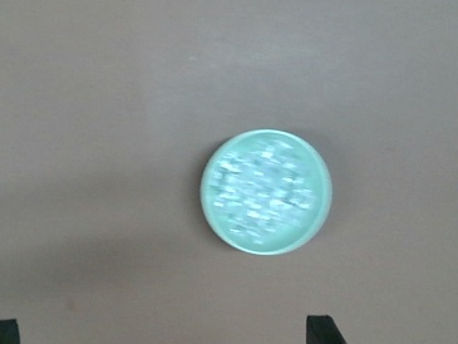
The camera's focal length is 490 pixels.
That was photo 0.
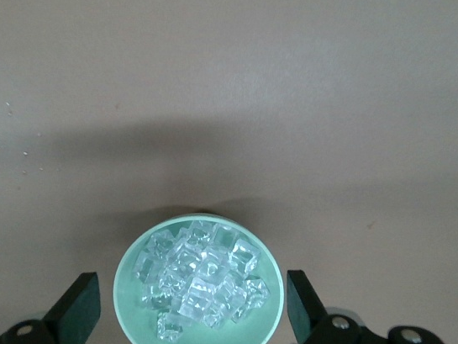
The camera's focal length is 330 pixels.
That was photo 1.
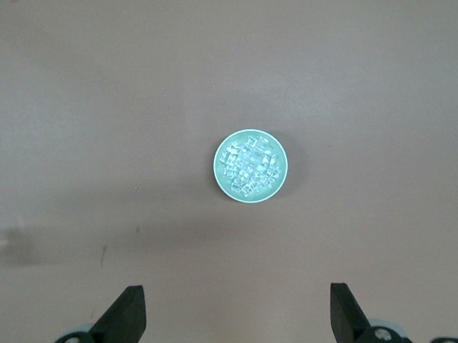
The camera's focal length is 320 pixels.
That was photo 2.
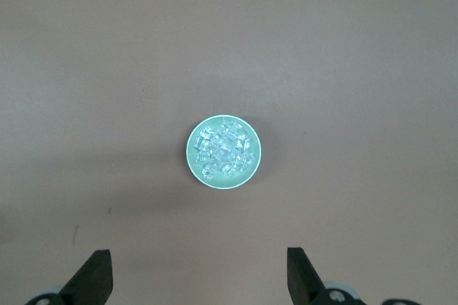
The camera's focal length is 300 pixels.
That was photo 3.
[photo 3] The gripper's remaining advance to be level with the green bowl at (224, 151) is 40 cm.
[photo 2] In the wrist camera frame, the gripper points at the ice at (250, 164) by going up.
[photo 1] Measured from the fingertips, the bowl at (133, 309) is 14 cm away.
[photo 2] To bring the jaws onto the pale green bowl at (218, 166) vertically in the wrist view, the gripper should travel 3 cm up.
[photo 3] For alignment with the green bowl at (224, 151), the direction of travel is right.
